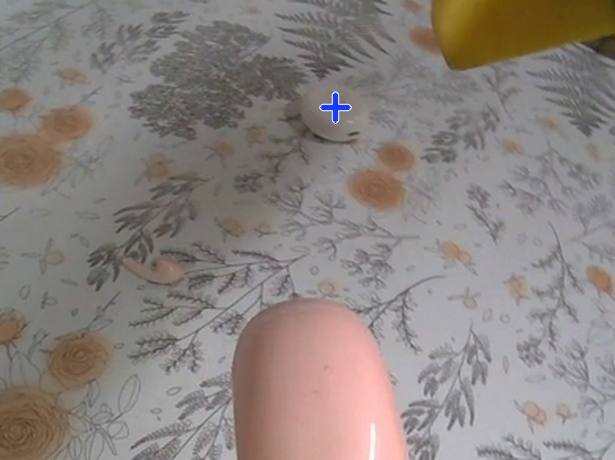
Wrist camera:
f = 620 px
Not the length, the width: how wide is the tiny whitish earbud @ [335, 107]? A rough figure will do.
Around 5 centimetres
